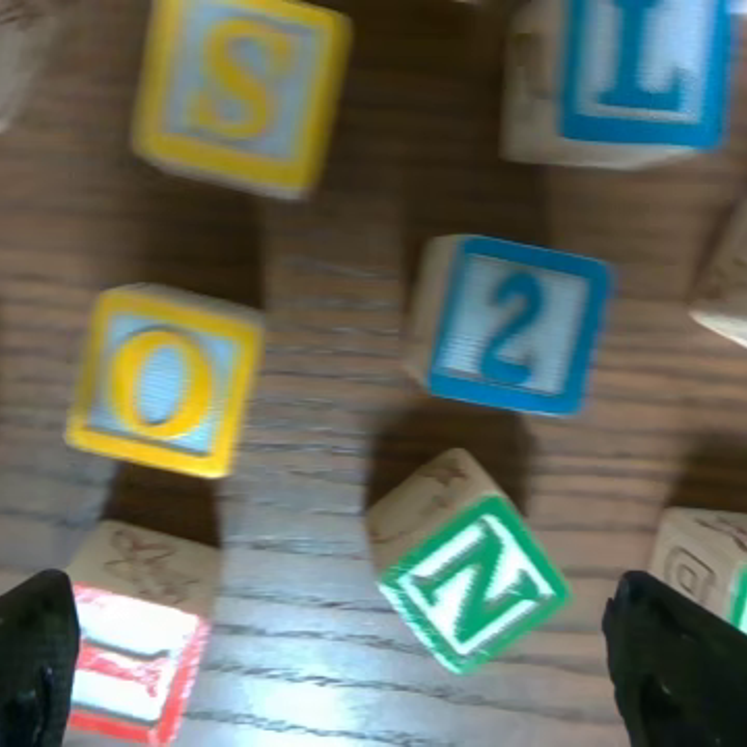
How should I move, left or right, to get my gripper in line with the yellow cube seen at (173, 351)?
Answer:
Left.
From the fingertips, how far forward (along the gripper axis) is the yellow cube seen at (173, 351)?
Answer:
0.039 metres.
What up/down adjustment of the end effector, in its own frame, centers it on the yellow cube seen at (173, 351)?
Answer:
Up: 0.023 metres.
